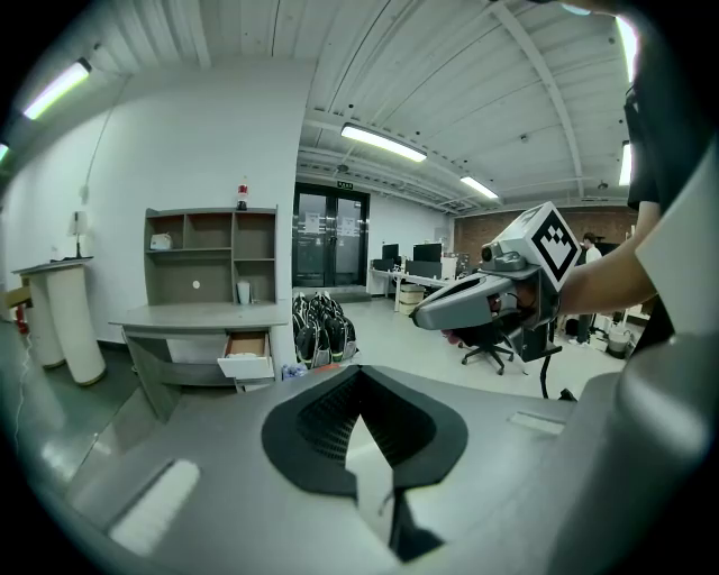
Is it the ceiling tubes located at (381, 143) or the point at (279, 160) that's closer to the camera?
the point at (279, 160)

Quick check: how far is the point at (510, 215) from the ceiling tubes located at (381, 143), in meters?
around 4.177 meters

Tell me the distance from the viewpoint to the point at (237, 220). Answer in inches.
around 35.4 inches

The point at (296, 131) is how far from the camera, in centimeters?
around 96.3 centimeters

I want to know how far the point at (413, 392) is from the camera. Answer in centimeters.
around 7.0 centimeters

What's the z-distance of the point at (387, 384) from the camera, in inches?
around 3.1 inches

